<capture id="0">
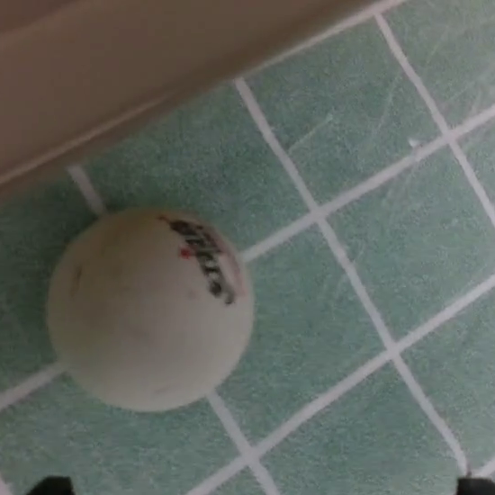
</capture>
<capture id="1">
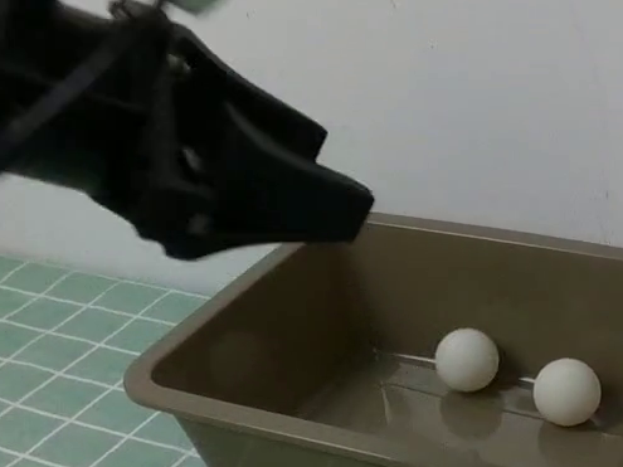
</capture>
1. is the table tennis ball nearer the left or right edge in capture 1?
Right.
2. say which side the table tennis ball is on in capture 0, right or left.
Left.
